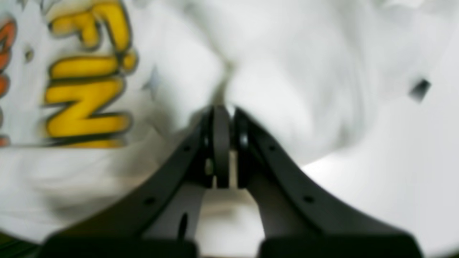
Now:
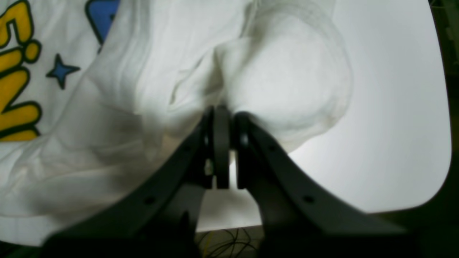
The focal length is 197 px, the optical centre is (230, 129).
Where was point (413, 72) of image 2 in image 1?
out of view
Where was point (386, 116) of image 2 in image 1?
out of view
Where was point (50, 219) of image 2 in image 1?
hidden
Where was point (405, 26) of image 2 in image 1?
out of view
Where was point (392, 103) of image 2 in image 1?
out of view
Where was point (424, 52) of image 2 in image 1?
out of view
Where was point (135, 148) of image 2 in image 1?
hidden
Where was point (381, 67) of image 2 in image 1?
out of view
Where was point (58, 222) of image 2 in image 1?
hidden
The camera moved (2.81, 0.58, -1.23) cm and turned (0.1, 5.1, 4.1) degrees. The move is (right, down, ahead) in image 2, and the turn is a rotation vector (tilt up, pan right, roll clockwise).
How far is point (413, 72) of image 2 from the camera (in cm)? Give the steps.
In image 1: out of view, so can't triangulate
Depth by eye ≈ 16.8 cm
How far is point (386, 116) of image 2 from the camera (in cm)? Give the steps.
In image 1: out of view, so can't triangulate
Depth by eye ≈ 16.7 cm
